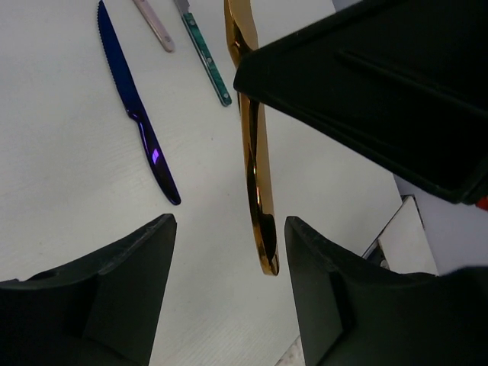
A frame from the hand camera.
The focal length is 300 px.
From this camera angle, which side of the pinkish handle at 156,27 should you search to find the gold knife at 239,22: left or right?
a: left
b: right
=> b
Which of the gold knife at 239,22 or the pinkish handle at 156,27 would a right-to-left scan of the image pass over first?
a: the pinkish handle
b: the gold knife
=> b
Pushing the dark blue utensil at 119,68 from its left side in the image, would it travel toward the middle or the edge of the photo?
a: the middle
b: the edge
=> a
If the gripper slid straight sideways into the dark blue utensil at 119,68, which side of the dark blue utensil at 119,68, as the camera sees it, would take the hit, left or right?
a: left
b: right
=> b
